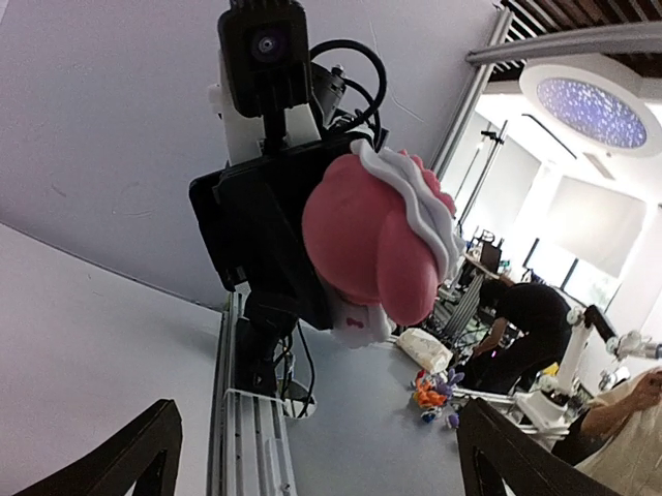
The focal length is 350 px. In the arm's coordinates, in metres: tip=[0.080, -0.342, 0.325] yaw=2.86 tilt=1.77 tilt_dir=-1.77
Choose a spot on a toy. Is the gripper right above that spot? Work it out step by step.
Toy: pixel (378, 238)
Spot straight below the gripper: (320, 424)
Gap right in the picture ≈ -0.009 m (measured in the arm's xy plane; from this camera angle, the point appears right of the landing spot)
Gap up in the picture ≈ 0.003 m
Picture right, in the arm's axes = (cos(yaw), sin(yaw)) = (cos(2.86), sin(2.86)) = (-0.961, 0.278)
Picture up, in the arm's axes = (-sin(yaw), cos(yaw)) = (-0.278, -0.961)
Move = gap right · picture right + gap up · picture up = -0.009 · (-0.961, 0.278) + 0.003 · (-0.278, -0.961) = (0.008, -0.005) m
Goal = tip + move = (0.080, -0.342) + (0.008, -0.005) = (0.088, -0.347) m
Distance to move = √(0.008² + (-0.005)²) = 0.009 m
Lined up (within 0.02 m)? 0.009 < 0.02, so yes
